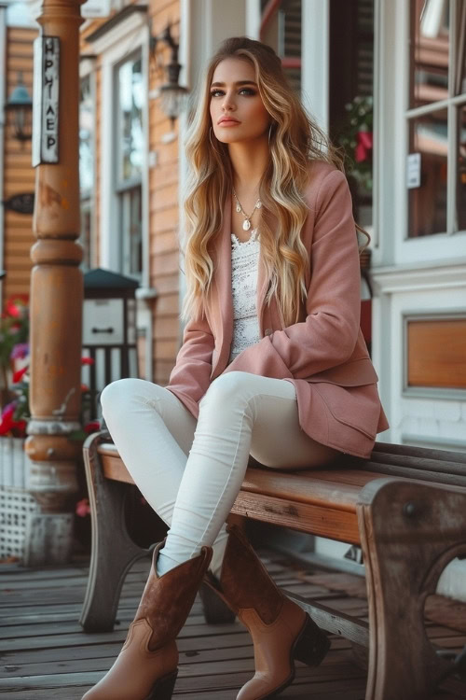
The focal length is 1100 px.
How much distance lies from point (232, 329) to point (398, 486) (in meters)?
0.89

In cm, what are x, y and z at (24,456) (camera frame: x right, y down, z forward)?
(-85, 43, 450)

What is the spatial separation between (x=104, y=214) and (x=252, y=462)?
5.39m

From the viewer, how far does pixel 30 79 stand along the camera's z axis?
12.0m

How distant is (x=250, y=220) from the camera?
279cm

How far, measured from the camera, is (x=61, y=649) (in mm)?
3012

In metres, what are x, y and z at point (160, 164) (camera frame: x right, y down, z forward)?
(-0.43, -1.09, 6.51)

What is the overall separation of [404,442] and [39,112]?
6.18 feet

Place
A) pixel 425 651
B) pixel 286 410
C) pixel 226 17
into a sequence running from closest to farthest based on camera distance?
pixel 425 651, pixel 286 410, pixel 226 17

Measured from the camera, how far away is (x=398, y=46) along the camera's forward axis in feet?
13.5

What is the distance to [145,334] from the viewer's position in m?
6.70

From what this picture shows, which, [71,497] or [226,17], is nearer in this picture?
[71,497]

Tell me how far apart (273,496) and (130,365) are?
367 cm

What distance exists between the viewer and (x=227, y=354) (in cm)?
274

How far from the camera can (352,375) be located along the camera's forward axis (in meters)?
2.55

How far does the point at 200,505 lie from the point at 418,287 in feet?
6.05

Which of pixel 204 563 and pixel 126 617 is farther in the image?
pixel 126 617

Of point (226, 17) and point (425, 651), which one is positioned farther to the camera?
point (226, 17)

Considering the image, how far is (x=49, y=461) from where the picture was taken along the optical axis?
431 cm

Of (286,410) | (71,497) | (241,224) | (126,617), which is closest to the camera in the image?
(286,410)

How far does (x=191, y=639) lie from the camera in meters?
3.11

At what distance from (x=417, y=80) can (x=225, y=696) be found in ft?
7.99

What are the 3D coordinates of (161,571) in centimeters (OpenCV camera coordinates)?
(-15, 45, 225)
